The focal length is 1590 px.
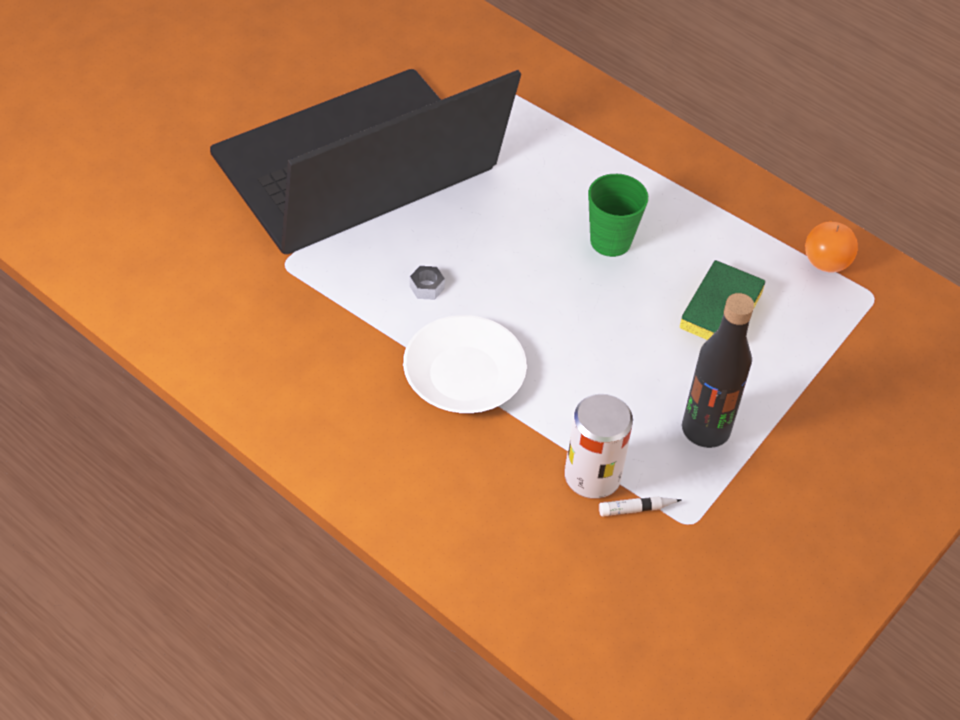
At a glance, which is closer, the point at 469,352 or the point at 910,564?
the point at 910,564

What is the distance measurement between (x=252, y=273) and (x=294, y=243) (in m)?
0.065

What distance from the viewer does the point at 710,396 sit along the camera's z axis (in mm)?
1809

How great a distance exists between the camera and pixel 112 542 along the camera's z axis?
2814mm

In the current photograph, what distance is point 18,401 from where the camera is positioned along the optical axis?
117.76 inches

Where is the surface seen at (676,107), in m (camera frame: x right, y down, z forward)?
(0.441, -0.566, 3.565)

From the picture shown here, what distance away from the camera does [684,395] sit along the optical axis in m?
1.931

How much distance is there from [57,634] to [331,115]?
3.556 ft

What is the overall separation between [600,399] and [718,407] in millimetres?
149

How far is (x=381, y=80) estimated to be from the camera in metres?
2.229

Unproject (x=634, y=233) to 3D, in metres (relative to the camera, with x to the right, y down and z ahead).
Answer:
(0.198, -0.162, 2.039)

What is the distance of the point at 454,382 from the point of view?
6.305 ft

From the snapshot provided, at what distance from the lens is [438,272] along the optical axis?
200.6 cm

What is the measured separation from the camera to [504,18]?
2.341 metres

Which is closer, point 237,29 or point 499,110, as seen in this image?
point 499,110

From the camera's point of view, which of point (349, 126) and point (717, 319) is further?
point (349, 126)

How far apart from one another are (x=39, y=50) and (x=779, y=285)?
3.563 feet

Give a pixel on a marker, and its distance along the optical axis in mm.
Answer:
[635,505], 1814 mm

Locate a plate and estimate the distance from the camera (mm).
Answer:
(465,363), 1940 mm
